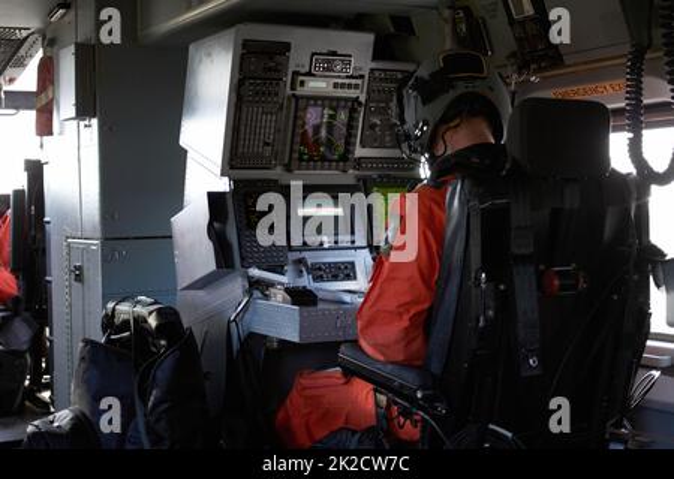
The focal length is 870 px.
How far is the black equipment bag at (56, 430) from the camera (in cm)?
390.4
